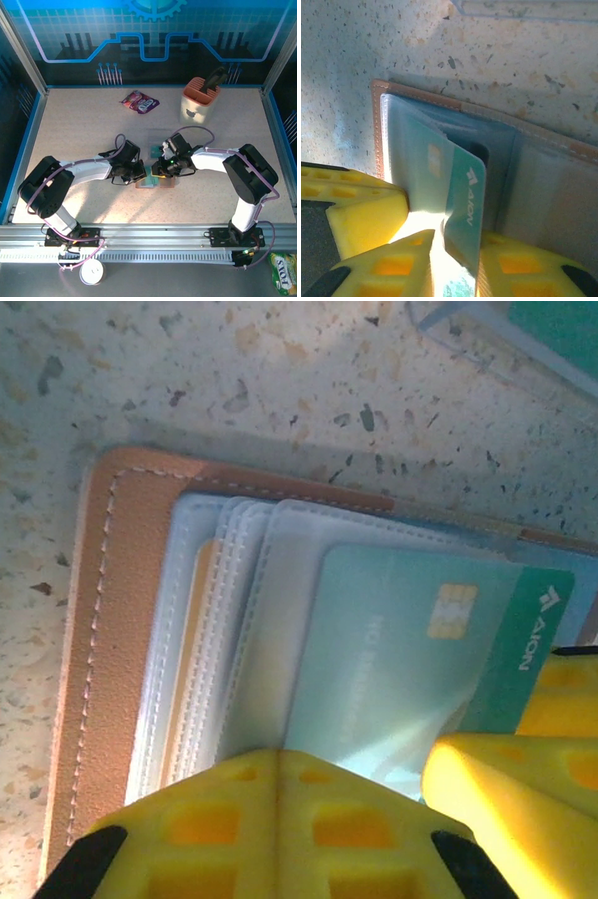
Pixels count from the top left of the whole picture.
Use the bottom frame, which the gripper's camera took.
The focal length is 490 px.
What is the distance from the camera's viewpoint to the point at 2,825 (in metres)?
0.079

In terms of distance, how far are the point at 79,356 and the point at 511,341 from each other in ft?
0.260

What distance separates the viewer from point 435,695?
0.098 metres

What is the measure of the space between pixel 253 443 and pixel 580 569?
116 mm

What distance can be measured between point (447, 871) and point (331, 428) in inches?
2.75

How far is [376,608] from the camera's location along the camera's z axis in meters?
0.085

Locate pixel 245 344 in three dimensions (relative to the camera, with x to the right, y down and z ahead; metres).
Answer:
(-0.008, -0.039, 0.073)

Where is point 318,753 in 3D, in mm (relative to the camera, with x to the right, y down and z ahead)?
(4, 29, 93)

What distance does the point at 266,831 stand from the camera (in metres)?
0.062

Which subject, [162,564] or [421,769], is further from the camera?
[421,769]

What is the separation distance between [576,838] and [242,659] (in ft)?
0.189

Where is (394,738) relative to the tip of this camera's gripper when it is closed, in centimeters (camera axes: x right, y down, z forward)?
(2.3, -0.6, 0.6)

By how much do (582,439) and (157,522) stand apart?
0.118m

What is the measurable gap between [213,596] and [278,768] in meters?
0.031

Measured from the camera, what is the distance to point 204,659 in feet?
0.258

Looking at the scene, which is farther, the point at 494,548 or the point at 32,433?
the point at 494,548

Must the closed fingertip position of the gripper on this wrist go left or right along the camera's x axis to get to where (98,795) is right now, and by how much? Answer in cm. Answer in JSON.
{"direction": "left", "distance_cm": 3.1}

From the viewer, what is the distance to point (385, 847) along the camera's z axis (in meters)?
0.061

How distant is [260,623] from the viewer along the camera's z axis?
7.8 centimetres

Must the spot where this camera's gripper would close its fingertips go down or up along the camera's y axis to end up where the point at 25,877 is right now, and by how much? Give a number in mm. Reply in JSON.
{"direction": "down", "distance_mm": 17}

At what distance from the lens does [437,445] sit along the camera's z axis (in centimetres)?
10.3

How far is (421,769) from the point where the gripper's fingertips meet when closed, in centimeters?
3.3

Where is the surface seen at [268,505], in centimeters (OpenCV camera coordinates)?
(-0.5, -1.4, 7.3)

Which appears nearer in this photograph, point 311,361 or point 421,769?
point 311,361

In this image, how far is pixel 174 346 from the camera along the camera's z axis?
0.067 meters
